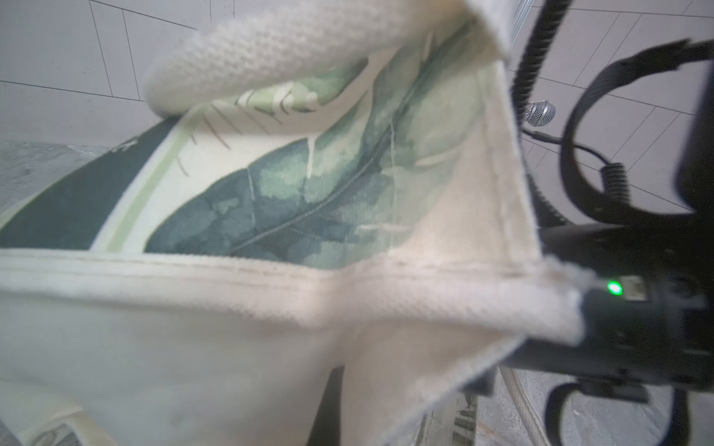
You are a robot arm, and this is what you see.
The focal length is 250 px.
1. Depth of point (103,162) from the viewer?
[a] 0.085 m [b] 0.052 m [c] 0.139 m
[a]
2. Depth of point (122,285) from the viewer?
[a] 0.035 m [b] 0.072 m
[b]
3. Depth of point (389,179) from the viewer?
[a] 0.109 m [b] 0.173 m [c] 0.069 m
[c]
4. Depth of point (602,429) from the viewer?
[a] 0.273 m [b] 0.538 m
[a]
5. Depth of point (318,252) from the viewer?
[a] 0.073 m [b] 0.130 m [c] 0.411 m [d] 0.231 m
[a]
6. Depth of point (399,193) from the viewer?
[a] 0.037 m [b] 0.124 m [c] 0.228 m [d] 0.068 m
[d]
